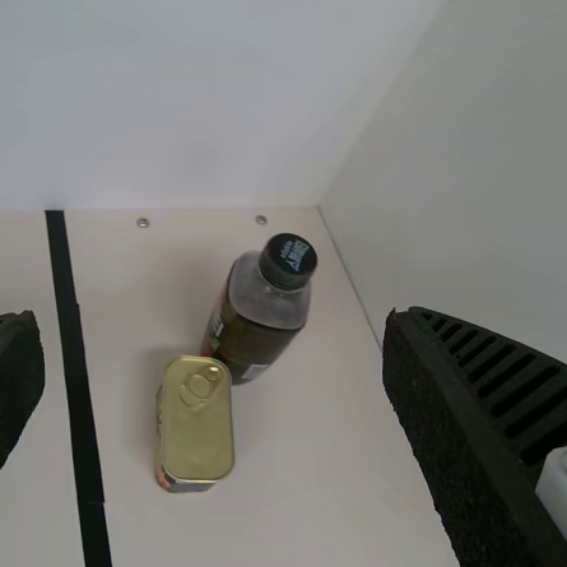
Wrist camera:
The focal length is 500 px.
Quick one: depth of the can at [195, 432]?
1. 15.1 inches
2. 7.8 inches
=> 1
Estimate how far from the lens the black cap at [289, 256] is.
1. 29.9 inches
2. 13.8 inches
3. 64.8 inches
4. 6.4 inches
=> 2
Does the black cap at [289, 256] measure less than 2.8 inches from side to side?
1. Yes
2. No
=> 1
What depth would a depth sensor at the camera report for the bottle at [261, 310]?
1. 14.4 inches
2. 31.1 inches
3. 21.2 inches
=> 1
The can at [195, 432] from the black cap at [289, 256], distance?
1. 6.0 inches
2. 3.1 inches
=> 1
